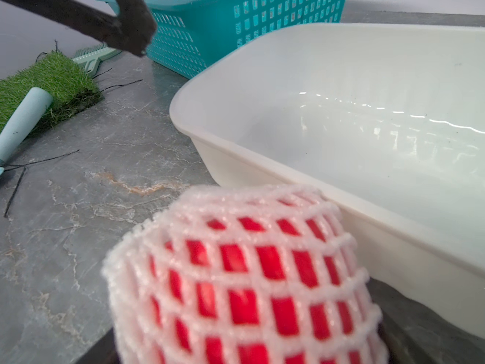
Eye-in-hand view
Tell me how much farther the gripper must advance to line up with the white plastic tub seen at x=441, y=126. I need it in m. Reply in plain English.

Around 0.117 meters to go.

Looking at the image, is the basket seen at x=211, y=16 situated on the gripper's left or right? Reply in plain English.

Left!

To point the jaws dead-on at the white plastic tub, how much should they move horizontally and vertically in the gripper frame in m? Reply in plain English.

Roughly 0.138 meters right and 0.036 meters up.

how far do I still have to push forward to be even with the basket
I need it in m. Reply in plain English.

About 0.178 meters along the axis.

how much up/down does the arm need to go, in the gripper's own frame, to face the basket straight on
I need it in m. Reply in plain English.

Should be 0.106 meters up.

